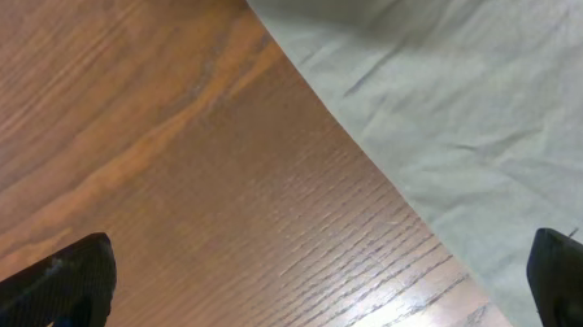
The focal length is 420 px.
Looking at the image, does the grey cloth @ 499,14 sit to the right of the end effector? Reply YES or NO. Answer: YES
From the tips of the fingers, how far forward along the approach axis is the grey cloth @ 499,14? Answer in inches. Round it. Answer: 5 in
